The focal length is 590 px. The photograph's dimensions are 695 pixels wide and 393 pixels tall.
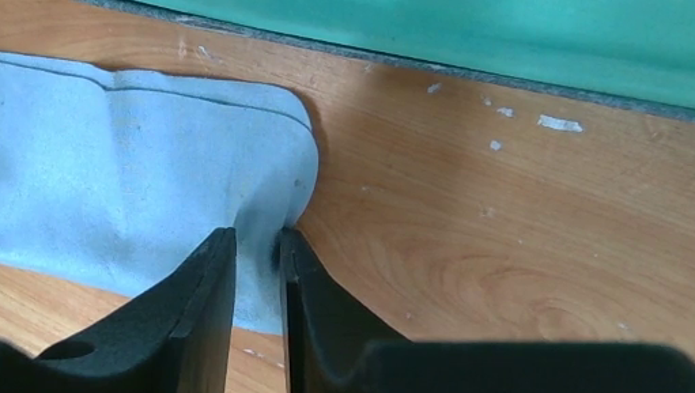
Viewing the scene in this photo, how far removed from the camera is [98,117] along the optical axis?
5.81 inches

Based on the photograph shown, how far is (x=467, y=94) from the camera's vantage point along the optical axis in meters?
0.13

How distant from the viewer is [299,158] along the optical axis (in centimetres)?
14.0

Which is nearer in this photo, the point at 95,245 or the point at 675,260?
the point at 675,260

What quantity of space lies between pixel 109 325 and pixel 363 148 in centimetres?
7.3

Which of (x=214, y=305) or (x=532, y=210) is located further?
(x=532, y=210)

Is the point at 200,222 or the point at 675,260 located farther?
the point at 200,222

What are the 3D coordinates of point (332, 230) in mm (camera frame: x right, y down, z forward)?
(-4, 8, 148)

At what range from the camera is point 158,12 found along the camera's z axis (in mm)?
117

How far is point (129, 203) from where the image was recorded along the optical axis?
0.16 m

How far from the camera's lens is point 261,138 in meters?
0.14

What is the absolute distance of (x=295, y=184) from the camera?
0.14m

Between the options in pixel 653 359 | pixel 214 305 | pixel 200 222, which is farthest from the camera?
pixel 200 222

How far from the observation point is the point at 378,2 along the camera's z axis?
12.0 cm

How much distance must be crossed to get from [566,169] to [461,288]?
3.8cm

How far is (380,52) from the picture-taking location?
0.11 meters

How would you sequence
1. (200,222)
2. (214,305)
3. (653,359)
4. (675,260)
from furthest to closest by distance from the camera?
(200,222), (675,260), (214,305), (653,359)

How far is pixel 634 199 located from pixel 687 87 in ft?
0.10

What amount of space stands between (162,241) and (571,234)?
0.338 feet

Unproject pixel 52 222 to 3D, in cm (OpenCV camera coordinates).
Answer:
(-8.7, 0.8, 16.4)

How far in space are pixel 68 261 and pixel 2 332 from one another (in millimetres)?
57

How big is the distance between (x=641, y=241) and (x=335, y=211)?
0.07 metres

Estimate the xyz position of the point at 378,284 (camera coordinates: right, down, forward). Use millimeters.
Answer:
(7, 22, 151)
